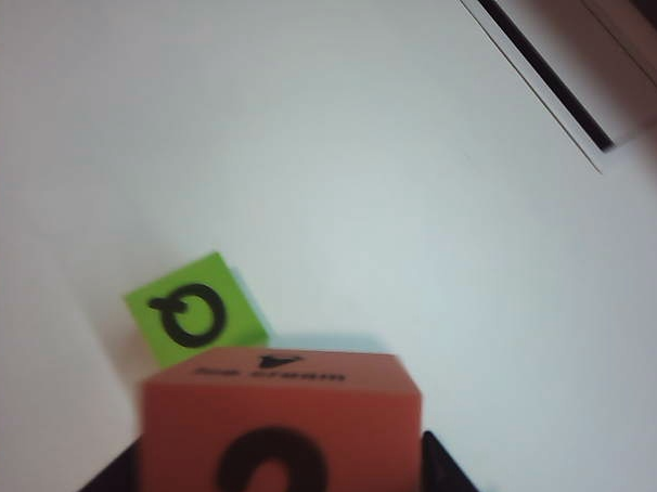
Does `assert z(the orange block at 260,434) <= z(the green block at 195,309)` pass, with z the distance along the camera's optical axis?
=> yes
Turning the photo upside down by flipping it top to bottom, on which side would the green block at 195,309 appear, left or right?
=> left
Suppose someone stood far beyond both objects, looking straight back toward the camera. Which would be farther from them, the orange block at 260,434 or the green block at 195,309?
=> the orange block
If the gripper slid straight sideways into the green block at 195,309, which side of the green block at 195,309, as the camera sees it, would not take the hit, left or right?
=> left
